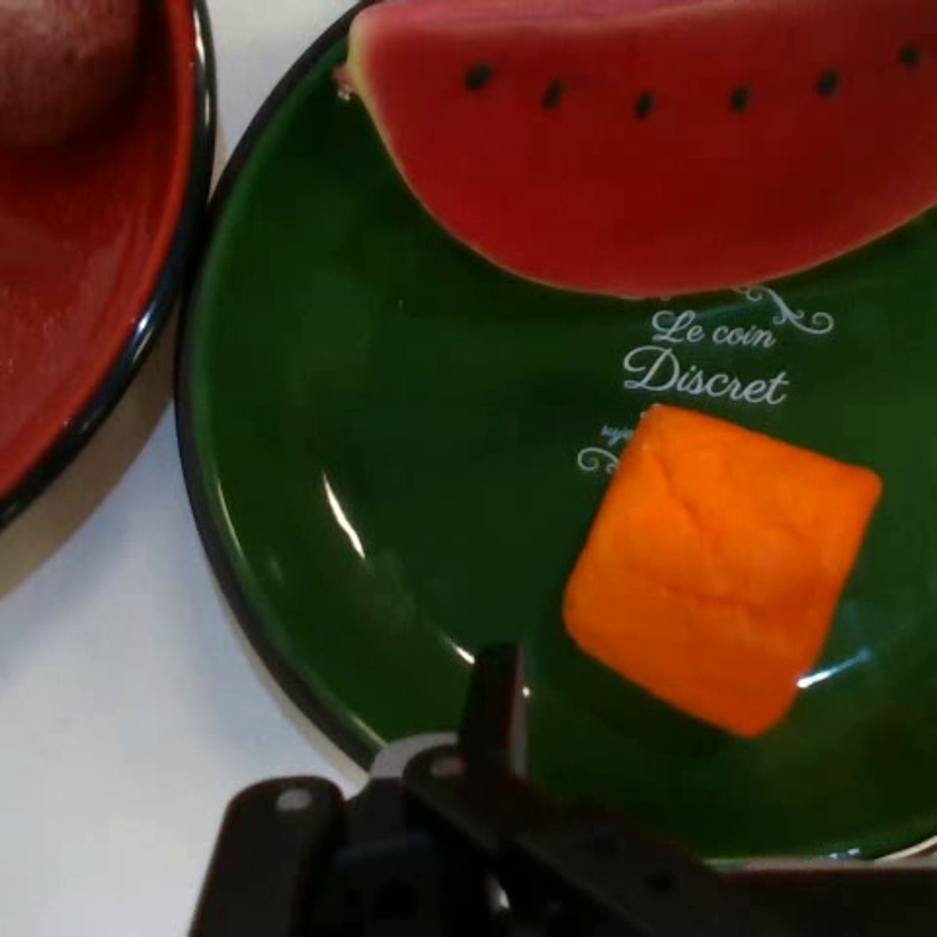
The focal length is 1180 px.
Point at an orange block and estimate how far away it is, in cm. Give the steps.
Location: (721, 563)
Edges: (663, 699), (765, 434)
Apparent size = √((765 - 663)² + (699 - 434)²) = 284 px
Real size ≈ 5.5 cm
Distance = focal length · real size / apparent size = 1180 · 5.5 / 284 = 22.9 cm
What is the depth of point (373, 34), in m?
0.21
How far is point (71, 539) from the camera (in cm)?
28.0
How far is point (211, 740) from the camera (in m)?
0.27
